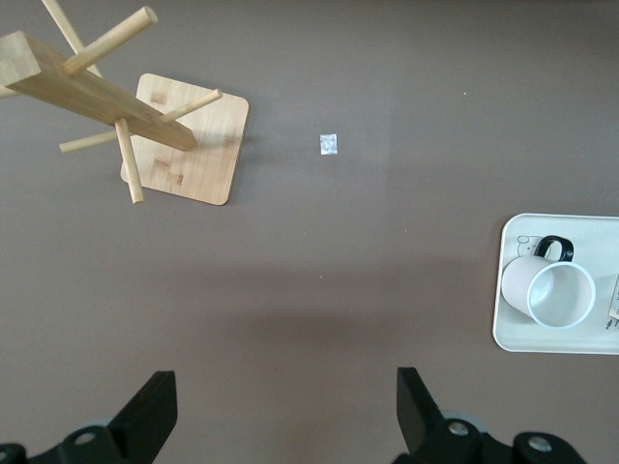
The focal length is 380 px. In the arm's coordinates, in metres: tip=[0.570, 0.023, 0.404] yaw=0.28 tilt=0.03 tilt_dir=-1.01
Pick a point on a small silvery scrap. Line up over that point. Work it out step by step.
Small silvery scrap: pixel (329, 144)
Where the gripper would land: (303, 244)
Offset right in the picture ≈ 0.042 m
Offset up in the picture ≈ 0.149 m
Picture right, in the arm's axes = (cos(yaw), sin(yaw)) = (cos(0.28), sin(0.28)) = (0.961, 0.276)
Picture up, in the arm's axes = (-sin(yaw), cos(yaw)) = (-0.276, 0.961)
Move = offset right × picture right + offset up × picture up = 0.042 × (0.961, 0.276) + 0.149 × (-0.276, 0.961) = (-0.001, 0.155) m
New position = tip + move = (0.570, 0.023) + (-0.001, 0.155) = (0.569, 0.178) m
Distance to move = √((-0.001)² + 0.155²) = 0.155 m
Lined up before the move (within 0.02 m)? 0.155 ≥ 0.02, so no
